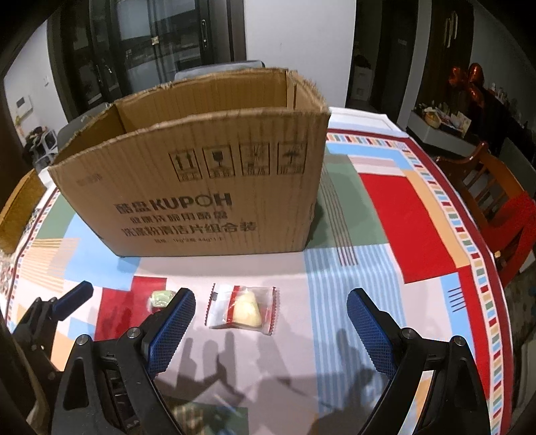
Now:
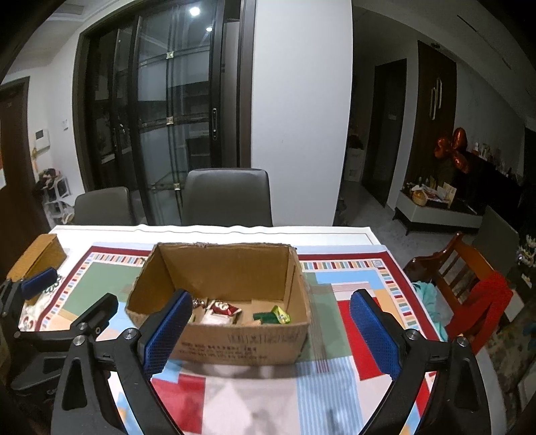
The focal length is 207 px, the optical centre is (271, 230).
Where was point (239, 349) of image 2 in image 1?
[200, 199]
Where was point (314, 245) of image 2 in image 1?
hidden
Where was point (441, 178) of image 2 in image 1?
[454, 109]
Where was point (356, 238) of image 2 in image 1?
[372, 122]
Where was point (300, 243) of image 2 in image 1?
hidden
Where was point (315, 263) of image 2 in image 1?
hidden
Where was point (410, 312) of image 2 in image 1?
[449, 203]
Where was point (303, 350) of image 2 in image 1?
[315, 230]
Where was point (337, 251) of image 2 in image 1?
[350, 128]
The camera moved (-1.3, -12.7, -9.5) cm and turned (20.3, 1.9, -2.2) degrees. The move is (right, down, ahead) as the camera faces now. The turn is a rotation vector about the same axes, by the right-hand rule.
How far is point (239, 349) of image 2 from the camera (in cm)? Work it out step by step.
In image 1: (200, 199)
Lens distortion: too large to triangulate
Estimated depth ≈ 23.2 cm
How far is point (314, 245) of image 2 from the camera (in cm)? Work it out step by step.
In image 1: hidden, so can't triangulate
Estimated depth ≈ 57.5 cm
